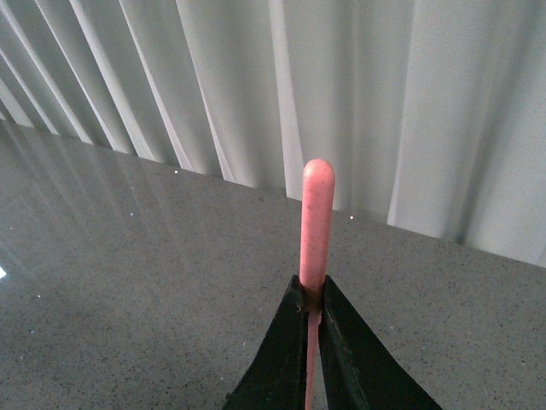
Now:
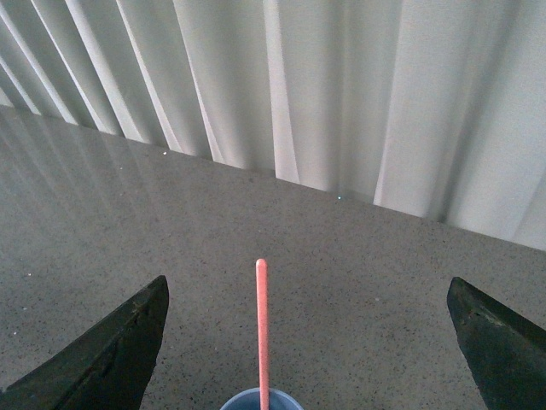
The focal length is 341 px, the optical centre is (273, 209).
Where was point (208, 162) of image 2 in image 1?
[218, 181]
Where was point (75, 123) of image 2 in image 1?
[91, 142]
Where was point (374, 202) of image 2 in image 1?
[388, 222]
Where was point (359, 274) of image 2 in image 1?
[372, 299]
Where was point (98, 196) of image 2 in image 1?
[109, 215]
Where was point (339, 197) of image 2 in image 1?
[352, 217]
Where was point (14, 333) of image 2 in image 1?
[20, 358]
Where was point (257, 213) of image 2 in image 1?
[266, 234]
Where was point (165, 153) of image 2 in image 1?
[176, 171]
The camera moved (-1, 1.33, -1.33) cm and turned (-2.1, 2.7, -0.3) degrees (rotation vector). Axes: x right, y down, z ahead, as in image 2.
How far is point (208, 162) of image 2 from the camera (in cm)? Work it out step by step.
In image 1: (218, 181)
Lens distortion: small
Without the rotation = (218, 181) rotated by (2.1, -2.7, 0.3) degrees = (201, 168)
Shift in x = 201 − 208 = -7 px, too small to triangulate
Depth by eye ≈ 72.7 cm
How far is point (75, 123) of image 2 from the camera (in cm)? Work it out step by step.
In image 1: (91, 142)
Lens distortion: small
Without the rotation = (91, 142) rotated by (2.1, -2.7, 0.3) degrees = (69, 126)
Shift in x = 69 − 75 = -6 px, too small to triangulate
Depth by eye ≈ 96.4 cm
